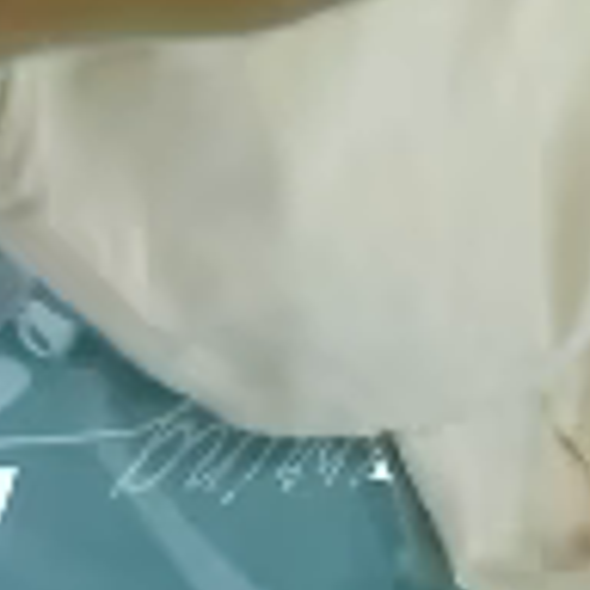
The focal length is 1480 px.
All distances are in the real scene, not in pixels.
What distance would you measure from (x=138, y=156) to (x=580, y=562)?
0.26 m

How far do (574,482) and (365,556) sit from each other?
9.2 cm

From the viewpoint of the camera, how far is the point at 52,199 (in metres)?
0.23

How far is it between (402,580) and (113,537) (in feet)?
0.43

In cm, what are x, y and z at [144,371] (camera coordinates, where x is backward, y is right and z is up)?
(-27.7, -2.8, -1.4)

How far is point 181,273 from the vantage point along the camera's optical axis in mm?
260

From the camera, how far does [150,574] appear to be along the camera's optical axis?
0.31 metres

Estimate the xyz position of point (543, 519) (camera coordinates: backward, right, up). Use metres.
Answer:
(-0.440, 0.072, -0.066)

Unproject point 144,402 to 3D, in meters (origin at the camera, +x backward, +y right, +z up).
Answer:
(-0.282, -0.029, -0.020)

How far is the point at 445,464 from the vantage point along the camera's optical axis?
15.04 inches

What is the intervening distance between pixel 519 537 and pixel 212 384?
0.18m

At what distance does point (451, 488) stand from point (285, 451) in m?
0.08

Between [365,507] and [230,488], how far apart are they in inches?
2.41

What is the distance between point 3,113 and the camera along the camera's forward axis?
8.63 inches

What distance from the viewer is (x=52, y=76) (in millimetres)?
224

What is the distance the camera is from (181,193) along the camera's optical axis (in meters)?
0.25

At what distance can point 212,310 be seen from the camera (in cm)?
26.8

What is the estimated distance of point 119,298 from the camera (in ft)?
0.83
